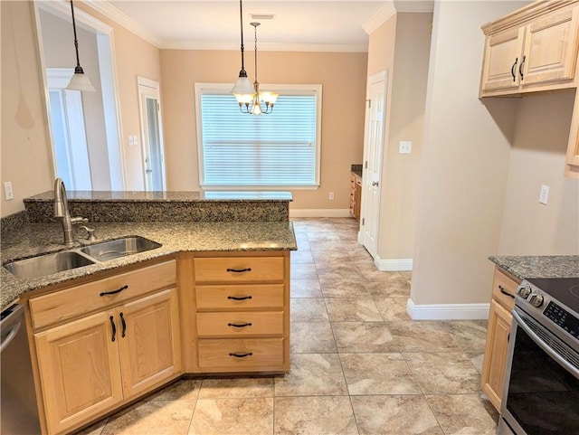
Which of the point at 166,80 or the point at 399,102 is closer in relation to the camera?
the point at 399,102

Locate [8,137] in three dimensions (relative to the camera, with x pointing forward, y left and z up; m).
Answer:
(2.40, 1.73, 0.50)

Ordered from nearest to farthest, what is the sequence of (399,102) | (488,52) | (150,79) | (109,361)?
(109,361) → (488,52) → (399,102) → (150,79)

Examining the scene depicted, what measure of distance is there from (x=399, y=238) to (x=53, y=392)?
11.1 ft

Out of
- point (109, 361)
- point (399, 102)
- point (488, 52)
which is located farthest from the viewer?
point (399, 102)

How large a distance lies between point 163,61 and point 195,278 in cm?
471

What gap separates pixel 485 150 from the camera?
9.41 feet

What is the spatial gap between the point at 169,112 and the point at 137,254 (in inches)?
177

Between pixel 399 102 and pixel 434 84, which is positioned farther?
pixel 399 102

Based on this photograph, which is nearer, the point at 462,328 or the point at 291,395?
the point at 291,395

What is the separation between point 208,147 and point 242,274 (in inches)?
173

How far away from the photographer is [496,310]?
2.06m

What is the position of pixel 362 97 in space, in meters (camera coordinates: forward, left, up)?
(6.15, -1.15, 1.90)

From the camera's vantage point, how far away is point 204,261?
2.20 metres

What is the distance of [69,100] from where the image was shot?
4273 mm

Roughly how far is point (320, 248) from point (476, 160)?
2453mm

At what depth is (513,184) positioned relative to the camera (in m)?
2.86

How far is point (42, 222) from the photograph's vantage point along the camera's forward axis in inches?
103

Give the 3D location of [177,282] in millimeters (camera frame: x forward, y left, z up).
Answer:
(2221, 635, -370)

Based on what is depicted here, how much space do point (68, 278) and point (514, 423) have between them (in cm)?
213

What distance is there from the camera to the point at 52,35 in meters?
4.30

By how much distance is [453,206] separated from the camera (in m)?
2.96

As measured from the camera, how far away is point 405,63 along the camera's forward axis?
3807 millimetres
